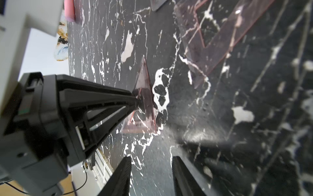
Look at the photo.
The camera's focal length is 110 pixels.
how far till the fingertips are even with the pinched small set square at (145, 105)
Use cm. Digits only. 5.8
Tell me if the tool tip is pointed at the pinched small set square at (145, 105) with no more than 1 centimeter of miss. no
